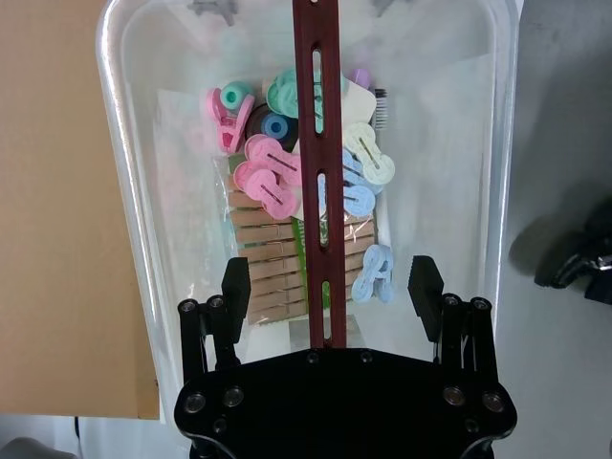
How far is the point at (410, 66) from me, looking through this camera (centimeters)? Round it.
29 cm
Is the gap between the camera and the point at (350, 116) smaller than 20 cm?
No
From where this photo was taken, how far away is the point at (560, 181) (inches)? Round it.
36 in
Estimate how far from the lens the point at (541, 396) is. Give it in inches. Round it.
42 in
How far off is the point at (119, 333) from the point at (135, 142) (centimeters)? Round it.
30 cm
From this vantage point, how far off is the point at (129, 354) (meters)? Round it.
0.42 m
